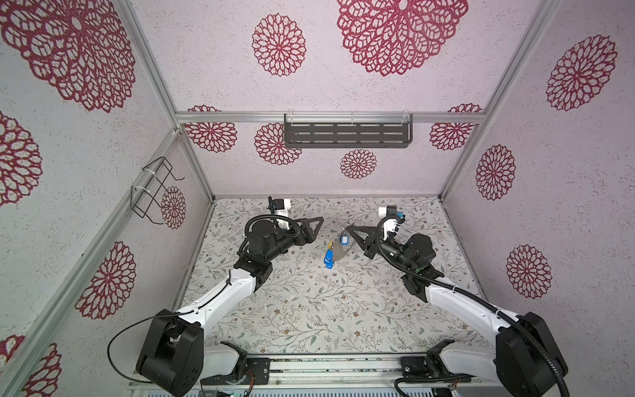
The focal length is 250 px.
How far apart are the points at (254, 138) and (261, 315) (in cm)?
70.0
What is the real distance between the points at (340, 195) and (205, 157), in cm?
65.7
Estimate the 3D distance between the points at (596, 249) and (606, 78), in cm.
40.5
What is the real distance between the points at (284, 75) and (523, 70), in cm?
78.4
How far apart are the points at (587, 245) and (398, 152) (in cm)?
68.8
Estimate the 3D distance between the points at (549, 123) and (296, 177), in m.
0.92
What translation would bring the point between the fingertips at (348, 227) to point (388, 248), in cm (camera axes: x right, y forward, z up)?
10.1, -5.6, -5.7
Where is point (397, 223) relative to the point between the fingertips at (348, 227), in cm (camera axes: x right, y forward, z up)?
12.5, -5.7, 1.1
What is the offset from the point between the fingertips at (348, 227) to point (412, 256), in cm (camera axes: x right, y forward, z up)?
14.3, -11.1, -6.9
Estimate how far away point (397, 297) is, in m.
0.91
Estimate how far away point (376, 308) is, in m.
0.89
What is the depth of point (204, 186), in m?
1.20
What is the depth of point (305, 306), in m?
0.89
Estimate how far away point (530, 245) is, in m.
0.79
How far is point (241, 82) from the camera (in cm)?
86.5
